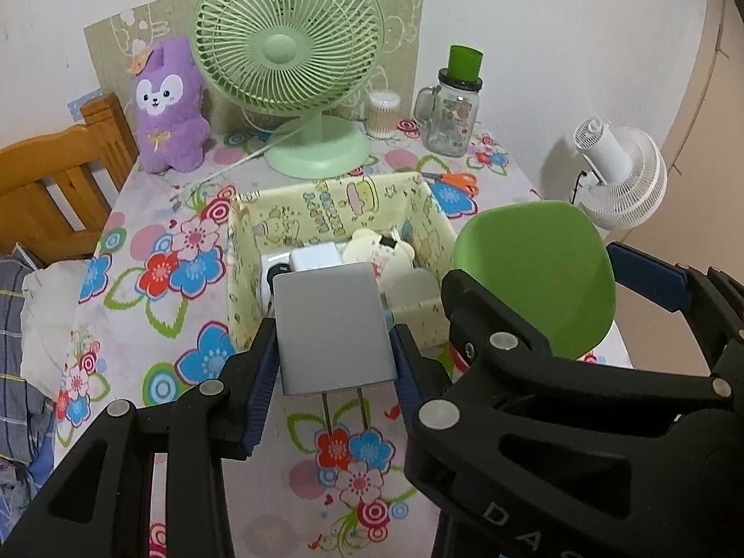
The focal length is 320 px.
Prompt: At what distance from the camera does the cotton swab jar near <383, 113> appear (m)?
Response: Approx. 0.498 m.

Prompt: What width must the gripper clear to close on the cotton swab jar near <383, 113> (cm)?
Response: Approx. 5.7 cm.

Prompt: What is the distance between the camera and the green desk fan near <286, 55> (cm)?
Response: Approx. 28.3 cm.

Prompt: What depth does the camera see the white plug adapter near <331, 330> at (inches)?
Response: Approx. 4.1 in.

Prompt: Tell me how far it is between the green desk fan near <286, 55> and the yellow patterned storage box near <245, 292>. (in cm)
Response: Approx. 23.6 cm.

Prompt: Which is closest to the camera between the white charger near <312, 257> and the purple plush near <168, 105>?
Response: The white charger.

